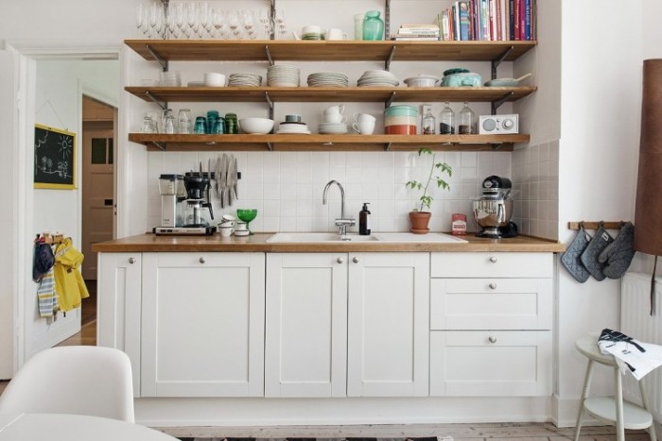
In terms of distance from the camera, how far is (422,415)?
2.23 metres

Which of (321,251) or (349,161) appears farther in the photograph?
(349,161)

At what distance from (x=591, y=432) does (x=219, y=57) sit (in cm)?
294

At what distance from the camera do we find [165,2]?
2.61m

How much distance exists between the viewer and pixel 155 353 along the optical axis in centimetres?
210

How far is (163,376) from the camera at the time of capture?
2.11 m

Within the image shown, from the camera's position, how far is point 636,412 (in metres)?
1.91

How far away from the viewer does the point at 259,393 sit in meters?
2.12

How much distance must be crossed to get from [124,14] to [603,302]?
323 cm

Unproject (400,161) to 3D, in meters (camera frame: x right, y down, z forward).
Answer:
(0.45, -0.38, 2.77)

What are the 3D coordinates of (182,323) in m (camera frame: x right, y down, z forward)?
(-0.73, 0.51, 2.11)

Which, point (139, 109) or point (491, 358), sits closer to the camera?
point (491, 358)

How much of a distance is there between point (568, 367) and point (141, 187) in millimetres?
2670

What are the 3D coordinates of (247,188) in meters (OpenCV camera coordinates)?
(-0.54, -0.21, 2.76)

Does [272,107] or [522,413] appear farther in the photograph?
[272,107]

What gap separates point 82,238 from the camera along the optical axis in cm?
560

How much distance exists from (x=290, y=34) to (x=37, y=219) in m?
2.19

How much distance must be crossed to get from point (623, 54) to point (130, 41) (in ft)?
8.70

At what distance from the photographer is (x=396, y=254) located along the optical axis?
2.11 m

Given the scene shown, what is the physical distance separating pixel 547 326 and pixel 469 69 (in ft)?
5.38

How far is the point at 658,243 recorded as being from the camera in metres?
1.95
